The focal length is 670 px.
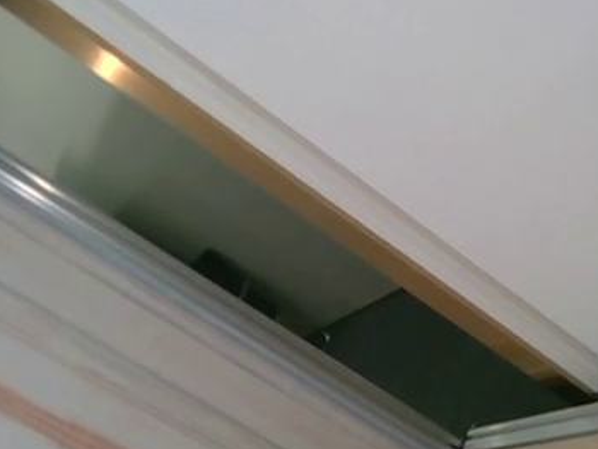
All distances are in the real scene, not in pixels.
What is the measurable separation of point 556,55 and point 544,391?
2.092 feet

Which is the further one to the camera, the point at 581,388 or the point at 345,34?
the point at 581,388

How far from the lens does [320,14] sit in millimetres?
618

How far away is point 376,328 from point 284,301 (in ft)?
1.946

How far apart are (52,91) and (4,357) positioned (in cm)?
281.8

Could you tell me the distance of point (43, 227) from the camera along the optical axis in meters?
0.902

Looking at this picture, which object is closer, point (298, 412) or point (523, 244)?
point (523, 244)

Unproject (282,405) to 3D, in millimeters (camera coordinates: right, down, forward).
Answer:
(-22, 261, 958)

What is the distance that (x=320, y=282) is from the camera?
3.607 meters

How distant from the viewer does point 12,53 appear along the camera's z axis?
3.302 m

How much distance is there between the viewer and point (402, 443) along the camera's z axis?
1.019 m

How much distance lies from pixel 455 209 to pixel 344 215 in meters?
0.138

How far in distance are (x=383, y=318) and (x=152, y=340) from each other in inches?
106.89

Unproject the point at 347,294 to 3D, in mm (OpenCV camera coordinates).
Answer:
(265, 378, 3591)

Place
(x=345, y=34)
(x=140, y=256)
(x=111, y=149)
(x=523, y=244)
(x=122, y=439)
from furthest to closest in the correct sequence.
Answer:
(x=111, y=149)
(x=140, y=256)
(x=122, y=439)
(x=523, y=244)
(x=345, y=34)

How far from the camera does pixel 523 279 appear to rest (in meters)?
0.789

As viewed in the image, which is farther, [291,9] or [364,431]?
[364,431]

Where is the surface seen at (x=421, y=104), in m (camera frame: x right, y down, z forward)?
(0.119, -0.115, 0.650)

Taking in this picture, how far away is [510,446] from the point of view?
0.913 meters

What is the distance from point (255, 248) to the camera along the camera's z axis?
360.6 centimetres

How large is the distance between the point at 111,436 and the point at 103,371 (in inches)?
3.25

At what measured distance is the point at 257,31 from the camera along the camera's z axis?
2.182 ft

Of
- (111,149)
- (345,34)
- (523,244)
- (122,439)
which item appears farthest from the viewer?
(111,149)
